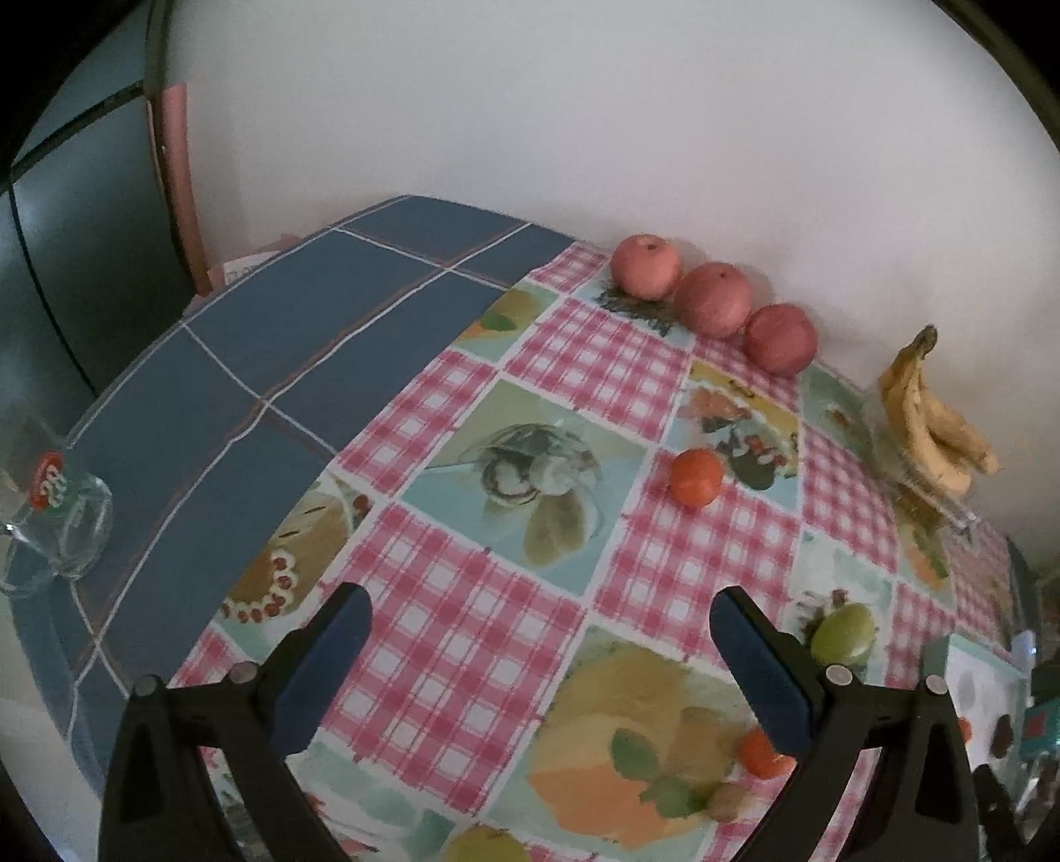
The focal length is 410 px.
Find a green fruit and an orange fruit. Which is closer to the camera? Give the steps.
Green fruit: at (845, 638), depth ≈ 17.7 cm
Orange fruit: at (697, 474), depth ≈ 22.9 cm
Comparison: 17.7 < 22.9
Answer: green fruit
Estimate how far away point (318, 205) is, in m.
0.56
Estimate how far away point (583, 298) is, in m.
0.36
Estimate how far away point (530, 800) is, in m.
0.14
